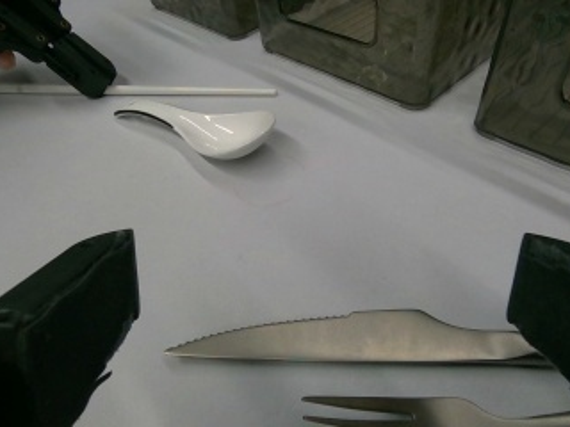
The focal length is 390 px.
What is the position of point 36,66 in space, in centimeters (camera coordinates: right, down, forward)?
(-22.5, -13.3, 34.6)

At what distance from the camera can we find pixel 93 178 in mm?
229

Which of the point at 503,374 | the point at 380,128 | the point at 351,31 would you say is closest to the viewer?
the point at 503,374

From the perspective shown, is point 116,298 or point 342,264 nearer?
point 116,298

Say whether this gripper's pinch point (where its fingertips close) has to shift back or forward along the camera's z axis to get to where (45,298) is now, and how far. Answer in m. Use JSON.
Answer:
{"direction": "back", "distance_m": 0.053}

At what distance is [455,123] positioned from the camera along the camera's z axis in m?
0.220

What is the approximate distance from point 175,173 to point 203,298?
0.287 ft

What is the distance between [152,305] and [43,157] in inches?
6.02

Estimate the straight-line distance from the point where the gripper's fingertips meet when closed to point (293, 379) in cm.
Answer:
5.8

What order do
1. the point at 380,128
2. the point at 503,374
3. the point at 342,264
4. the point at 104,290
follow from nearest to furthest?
the point at 104,290
the point at 503,374
the point at 342,264
the point at 380,128

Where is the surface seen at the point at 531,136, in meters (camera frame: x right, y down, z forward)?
(0.122, -0.038, 0.191)

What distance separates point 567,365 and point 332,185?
137mm

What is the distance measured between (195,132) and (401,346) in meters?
0.160

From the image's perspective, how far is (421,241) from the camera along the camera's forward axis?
0.557 feet

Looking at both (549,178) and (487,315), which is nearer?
(487,315)

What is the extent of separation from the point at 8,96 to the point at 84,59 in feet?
0.306

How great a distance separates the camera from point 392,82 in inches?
9.07

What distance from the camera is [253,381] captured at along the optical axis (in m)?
0.139

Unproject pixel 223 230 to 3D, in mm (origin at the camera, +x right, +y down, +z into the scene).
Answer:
(-30, 8, 189)

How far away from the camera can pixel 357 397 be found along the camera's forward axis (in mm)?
130

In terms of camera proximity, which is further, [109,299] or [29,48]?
[29,48]

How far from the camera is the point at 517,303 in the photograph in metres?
0.082

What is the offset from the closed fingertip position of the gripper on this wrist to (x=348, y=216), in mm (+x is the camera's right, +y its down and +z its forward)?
(22, -5, 72)

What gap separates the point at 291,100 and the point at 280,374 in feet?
0.584

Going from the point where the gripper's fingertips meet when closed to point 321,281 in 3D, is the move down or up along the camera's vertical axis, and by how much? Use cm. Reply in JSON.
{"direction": "down", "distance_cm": 2.2}

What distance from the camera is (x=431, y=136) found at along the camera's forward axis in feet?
0.707

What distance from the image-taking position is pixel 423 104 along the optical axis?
22.9cm
